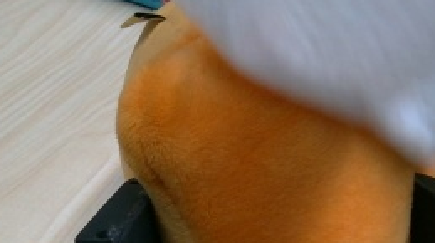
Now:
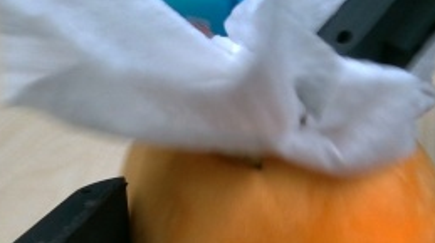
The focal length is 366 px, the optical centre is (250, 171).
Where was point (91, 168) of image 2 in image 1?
hidden
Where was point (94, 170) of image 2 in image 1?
hidden
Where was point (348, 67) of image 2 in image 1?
moved
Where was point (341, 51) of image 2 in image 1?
moved
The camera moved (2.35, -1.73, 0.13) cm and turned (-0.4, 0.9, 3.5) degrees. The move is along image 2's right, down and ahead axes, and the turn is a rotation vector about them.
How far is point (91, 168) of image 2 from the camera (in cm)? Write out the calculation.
Same point in image 1: hidden, so can't triangulate
Estimated depth ≈ 21.2 cm
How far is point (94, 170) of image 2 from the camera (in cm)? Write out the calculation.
Same point in image 1: hidden, so can't triangulate
Estimated depth ≈ 21.1 cm
